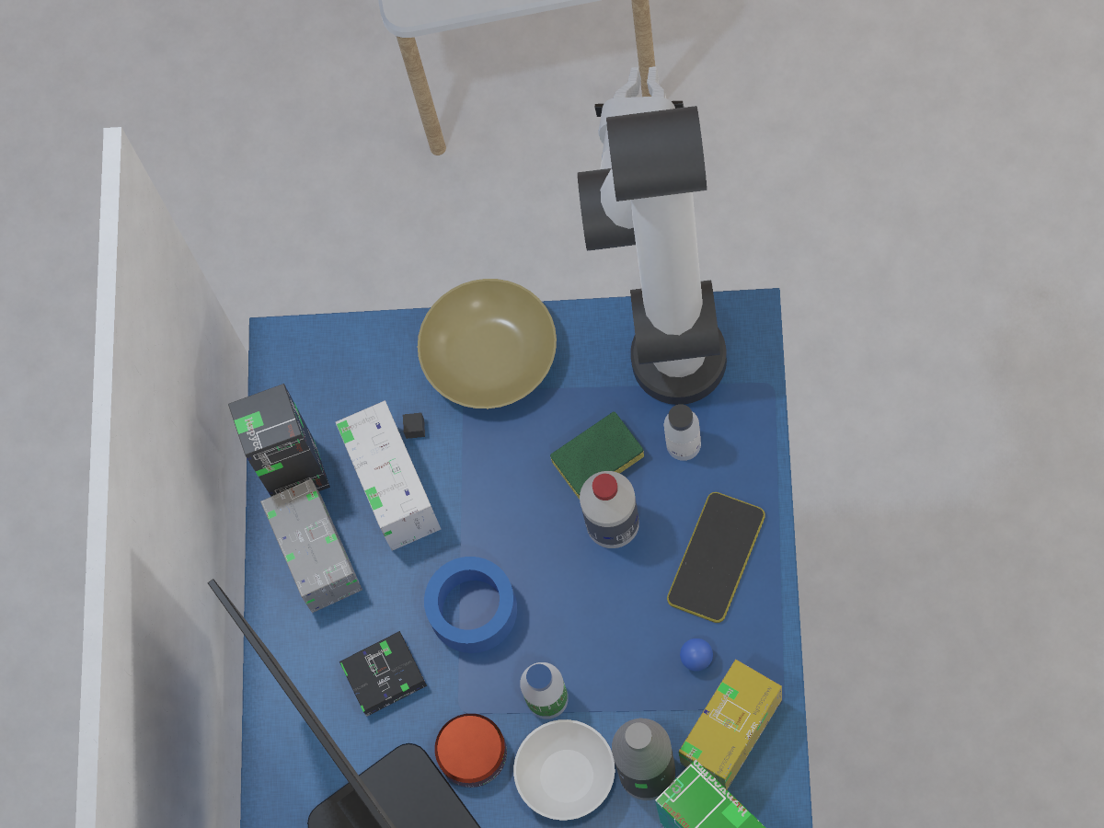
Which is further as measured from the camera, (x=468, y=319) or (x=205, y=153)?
(x=205, y=153)

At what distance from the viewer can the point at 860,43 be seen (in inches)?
171.19

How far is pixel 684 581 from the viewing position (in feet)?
10.027

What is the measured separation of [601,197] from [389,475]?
17.75 inches

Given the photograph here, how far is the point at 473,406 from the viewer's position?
312.5 centimetres

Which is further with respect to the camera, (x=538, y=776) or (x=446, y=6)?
(x=446, y=6)

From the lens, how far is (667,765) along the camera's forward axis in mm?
2867

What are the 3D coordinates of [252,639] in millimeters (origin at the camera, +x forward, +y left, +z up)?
(2611, 315, -237)

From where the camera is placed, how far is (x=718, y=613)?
9.970 ft

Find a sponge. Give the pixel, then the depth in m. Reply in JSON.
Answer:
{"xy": [597, 452], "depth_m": 3.104}

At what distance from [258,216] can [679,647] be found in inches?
62.61

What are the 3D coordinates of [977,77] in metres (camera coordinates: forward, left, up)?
(4.307, -0.738, 0.583)

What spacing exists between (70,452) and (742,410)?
151.5cm

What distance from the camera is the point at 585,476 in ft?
10.154

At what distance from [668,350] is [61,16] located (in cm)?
192.9

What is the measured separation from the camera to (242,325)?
4268mm

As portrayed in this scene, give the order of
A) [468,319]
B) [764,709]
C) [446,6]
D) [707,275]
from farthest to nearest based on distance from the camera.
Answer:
[707,275] → [446,6] → [468,319] → [764,709]

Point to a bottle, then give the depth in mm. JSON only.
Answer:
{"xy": [609, 509], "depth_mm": 2977}

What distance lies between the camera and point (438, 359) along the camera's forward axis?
3.177m
